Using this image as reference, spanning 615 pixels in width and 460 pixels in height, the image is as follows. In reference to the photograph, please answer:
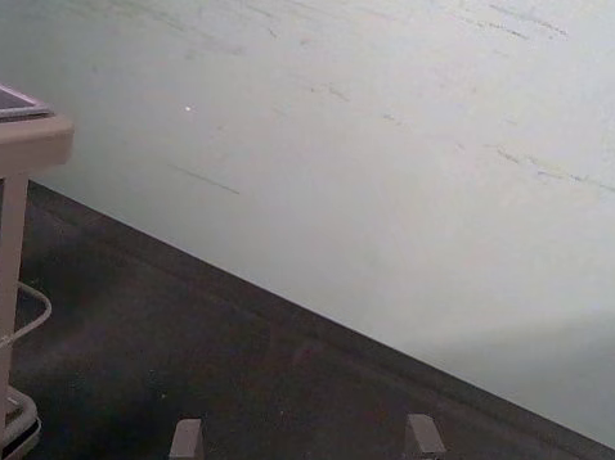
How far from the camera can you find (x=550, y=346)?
70.4 centimetres

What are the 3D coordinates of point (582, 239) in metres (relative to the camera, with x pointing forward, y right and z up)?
(0.649, 0.338, -0.012)

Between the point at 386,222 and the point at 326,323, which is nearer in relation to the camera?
the point at 326,323

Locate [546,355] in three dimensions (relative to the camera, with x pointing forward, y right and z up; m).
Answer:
(0.710, 0.325, -0.172)

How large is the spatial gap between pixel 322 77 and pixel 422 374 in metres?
0.409

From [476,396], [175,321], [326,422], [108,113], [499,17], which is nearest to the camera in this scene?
[326,422]

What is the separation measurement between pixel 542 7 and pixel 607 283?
0.343m

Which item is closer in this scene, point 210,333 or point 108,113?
point 210,333

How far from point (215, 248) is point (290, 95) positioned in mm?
260

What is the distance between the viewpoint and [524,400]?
0.741 m

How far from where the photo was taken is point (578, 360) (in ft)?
2.300

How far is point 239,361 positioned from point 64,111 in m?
0.599

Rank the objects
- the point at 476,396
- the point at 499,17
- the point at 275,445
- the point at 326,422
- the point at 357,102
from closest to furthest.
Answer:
the point at 275,445
the point at 326,422
the point at 476,396
the point at 499,17
the point at 357,102

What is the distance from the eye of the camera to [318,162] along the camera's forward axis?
0.695 m

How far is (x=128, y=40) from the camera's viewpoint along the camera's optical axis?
70.1 centimetres

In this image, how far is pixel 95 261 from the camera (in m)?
0.388

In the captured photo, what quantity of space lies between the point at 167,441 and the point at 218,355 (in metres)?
0.078

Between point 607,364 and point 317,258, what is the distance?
1.349 feet

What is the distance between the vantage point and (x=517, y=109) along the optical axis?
24.32 inches

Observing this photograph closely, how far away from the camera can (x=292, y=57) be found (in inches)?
25.88

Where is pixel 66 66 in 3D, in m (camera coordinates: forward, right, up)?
(0.735, -0.360, 0.245)

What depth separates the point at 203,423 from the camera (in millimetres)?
288

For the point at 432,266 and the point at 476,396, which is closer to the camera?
the point at 476,396
